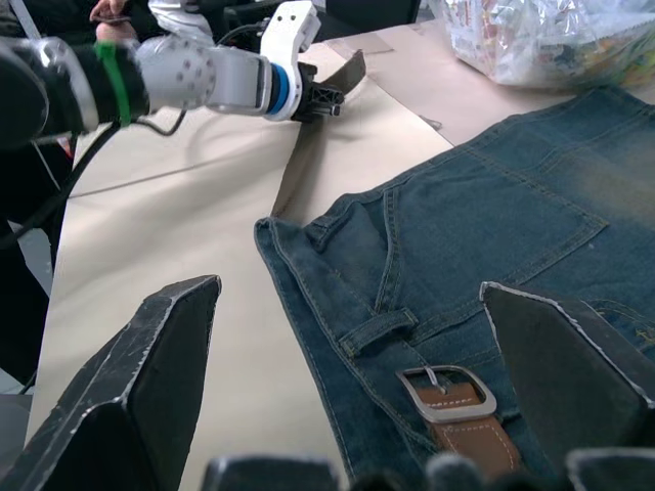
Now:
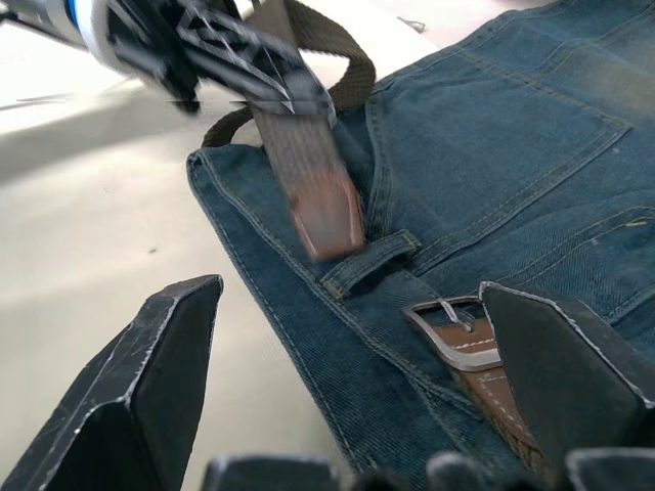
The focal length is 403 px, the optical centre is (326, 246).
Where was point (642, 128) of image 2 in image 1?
[616, 226]
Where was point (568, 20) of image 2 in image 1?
[566, 123]
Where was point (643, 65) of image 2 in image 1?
[626, 168]
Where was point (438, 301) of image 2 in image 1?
[424, 368]
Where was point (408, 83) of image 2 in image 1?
[422, 179]
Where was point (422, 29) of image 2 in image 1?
[439, 127]
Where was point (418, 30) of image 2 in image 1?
[435, 128]
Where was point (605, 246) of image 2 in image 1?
hidden
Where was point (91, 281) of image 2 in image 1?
hidden
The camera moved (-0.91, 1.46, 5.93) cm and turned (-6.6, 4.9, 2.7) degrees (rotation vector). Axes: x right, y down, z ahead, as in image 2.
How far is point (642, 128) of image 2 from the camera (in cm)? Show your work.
In image 1: (616, 226)
Lens distortion: small
Corrected for the turn = (616, 226) rotated by (6.6, -4.9, -2.7) degrees = (568, 169)
Disparity in x = 568 - 642 = -74 px
Pixels from centre = 568 - 326 = 242 px
Depth = (focal length * move right - pixels from centre * move ahead) / disparity = (403 * (-0.91) - 242 * 5.93) / (-74) = (-366.73 - 1435.06) / (-74) = -1801.79 / (-74) = 24.3 cm
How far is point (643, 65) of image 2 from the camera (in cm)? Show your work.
In image 1: (626, 168)
Lens distortion: small
Corrected for the turn = (626, 168) rotated by (6.6, -4.9, -2.7) degrees = (579, 111)
Disparity in x = 579 - 643 = -64 px
Pixels from centre = 579 - 326 = 253 px
Depth = (focal length * move right - pixels from centre * move ahead) / disparity = (403 * (-0.91) - 253 * 5.93) / (-64) = (-366.73 - 1500.29) / (-64) = -1867.02 / (-64) = 29.2 cm
